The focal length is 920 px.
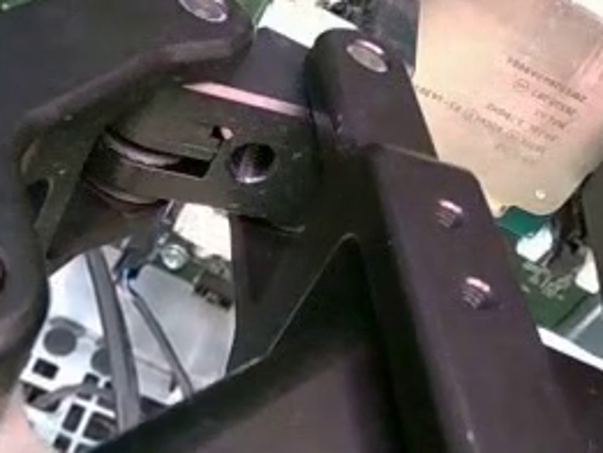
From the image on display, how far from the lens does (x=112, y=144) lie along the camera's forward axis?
10.2 centimetres

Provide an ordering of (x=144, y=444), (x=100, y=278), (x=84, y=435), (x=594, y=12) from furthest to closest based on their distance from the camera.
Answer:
(x=84, y=435) > (x=100, y=278) > (x=594, y=12) > (x=144, y=444)

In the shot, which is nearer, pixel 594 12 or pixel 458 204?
pixel 458 204

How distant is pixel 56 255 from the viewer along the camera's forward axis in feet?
0.329

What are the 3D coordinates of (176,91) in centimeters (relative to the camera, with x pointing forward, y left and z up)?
(10.0, 1.3, 1.4)

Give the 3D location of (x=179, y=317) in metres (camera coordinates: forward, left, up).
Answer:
(0.324, 0.040, -0.030)

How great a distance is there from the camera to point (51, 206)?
95 mm

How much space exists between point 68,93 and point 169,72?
1.5 cm

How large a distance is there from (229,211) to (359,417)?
1.88 inches

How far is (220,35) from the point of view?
4.04 inches

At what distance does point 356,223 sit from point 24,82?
0.032 meters

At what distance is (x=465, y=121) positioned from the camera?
14.9 cm

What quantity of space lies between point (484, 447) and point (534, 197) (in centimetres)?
9.9

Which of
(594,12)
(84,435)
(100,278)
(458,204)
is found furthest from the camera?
(84,435)

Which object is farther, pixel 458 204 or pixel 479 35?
pixel 479 35

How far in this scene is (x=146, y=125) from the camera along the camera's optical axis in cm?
10.2

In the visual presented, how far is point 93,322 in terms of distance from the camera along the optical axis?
332 mm

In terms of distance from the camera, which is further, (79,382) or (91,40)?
(79,382)

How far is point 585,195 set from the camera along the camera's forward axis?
6.08 inches

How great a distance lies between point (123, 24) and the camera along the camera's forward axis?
97 mm

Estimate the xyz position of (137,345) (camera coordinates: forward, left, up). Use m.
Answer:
(0.336, 0.055, -0.040)
